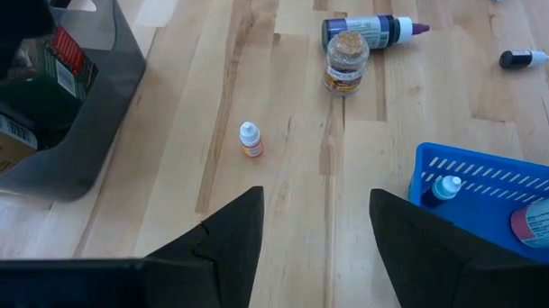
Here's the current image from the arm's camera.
If the small bottle seen at <251, 140> switched sides relative to the gripper, would it end up on the camera's right? Answer: yes
Viewed from the camera, which direction does the pointed white-and-purple cap seen at <406, 29> move if it trades places with the small bottle seen at <251, 140>: left or right? Answer: left
Sweeping sideways from the photo's centre, which direction gets you to the edge without ever passing the blue slotted plastic basket seen at <491, 186>, left or right? Answer: left
